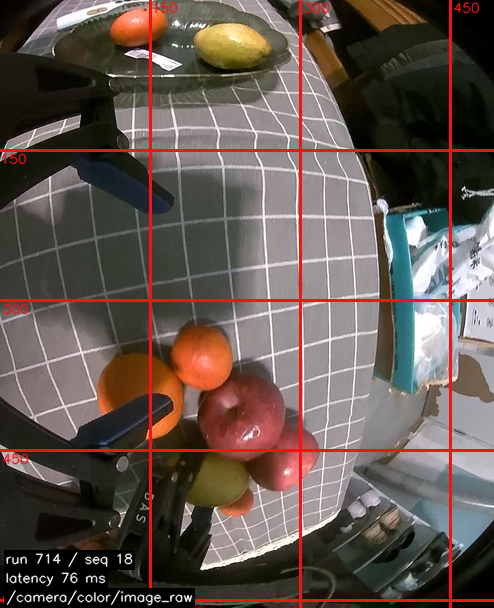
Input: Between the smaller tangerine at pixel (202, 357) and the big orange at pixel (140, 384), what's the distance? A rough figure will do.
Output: around 4 centimetres
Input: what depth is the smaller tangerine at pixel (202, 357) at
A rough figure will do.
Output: around 15 centimetres
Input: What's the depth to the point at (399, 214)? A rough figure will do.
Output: around 29 centimetres
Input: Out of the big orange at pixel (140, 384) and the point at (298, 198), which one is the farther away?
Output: the point at (298, 198)
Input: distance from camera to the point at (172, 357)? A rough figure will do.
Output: around 15 centimetres
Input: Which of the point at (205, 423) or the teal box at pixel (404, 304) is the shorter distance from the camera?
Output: the point at (205, 423)
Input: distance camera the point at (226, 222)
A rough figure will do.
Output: around 17 centimetres
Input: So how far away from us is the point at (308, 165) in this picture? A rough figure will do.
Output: around 18 centimetres
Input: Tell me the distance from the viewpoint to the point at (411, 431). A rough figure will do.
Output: around 113 centimetres
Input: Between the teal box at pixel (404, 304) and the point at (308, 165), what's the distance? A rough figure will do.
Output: around 29 centimetres
